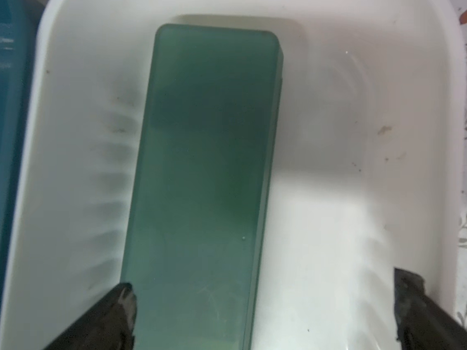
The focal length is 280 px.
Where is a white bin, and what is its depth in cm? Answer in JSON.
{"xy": [355, 8], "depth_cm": 12.6}
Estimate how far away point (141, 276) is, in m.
0.142
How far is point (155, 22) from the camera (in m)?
0.145
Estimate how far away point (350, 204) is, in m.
0.159
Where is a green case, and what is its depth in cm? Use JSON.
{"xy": [206, 149], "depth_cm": 14.3}
